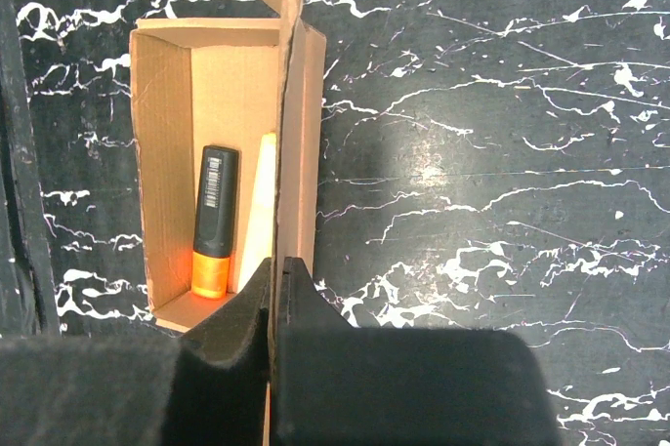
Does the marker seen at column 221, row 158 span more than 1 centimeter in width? Yes.
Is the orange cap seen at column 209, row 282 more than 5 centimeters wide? No.
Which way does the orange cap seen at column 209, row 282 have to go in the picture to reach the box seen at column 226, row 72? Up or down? up
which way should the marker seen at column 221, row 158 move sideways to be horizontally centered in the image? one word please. right
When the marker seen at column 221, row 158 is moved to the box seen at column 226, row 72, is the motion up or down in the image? up
